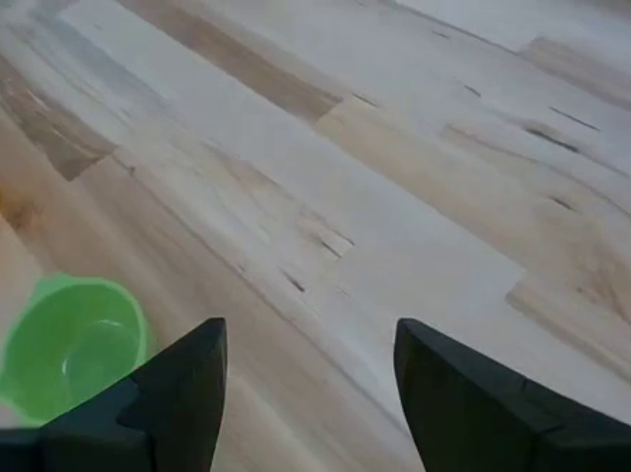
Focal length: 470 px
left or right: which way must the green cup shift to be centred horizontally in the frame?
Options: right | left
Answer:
right
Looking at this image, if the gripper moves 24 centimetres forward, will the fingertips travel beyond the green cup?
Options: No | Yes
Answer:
Yes
